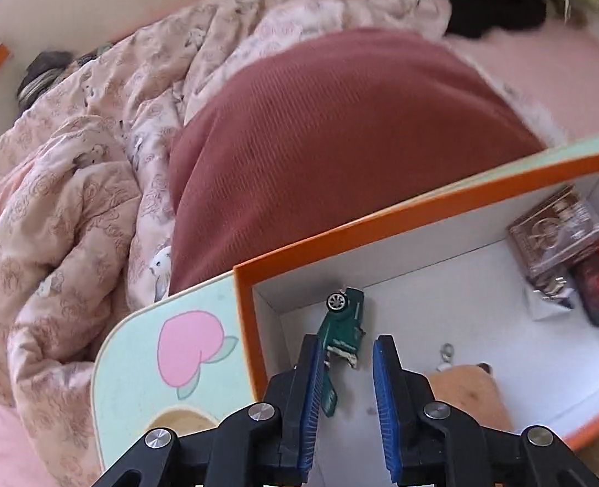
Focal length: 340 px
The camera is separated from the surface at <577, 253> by 6 inches.
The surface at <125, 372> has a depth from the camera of 9 inches.
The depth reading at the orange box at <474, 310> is 7 inches.
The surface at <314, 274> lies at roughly 7 inches from the camera.
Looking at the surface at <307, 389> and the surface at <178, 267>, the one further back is the surface at <178, 267>.
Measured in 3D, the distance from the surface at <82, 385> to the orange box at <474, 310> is 14 inches.
